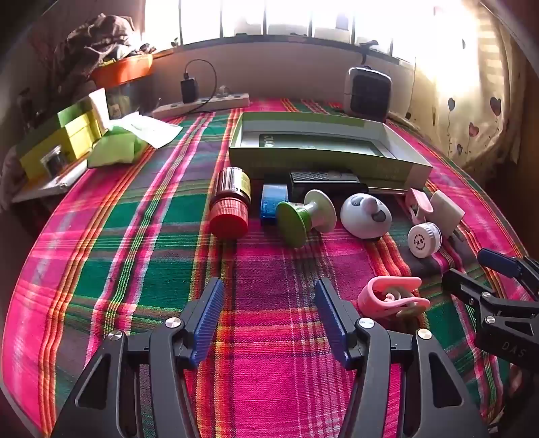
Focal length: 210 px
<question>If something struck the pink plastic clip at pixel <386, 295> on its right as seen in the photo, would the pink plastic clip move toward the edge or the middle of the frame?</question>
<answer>The middle.</answer>
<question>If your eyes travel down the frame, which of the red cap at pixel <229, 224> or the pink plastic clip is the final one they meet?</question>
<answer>The pink plastic clip.</answer>
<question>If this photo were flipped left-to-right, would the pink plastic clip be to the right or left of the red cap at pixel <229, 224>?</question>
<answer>Left.</answer>
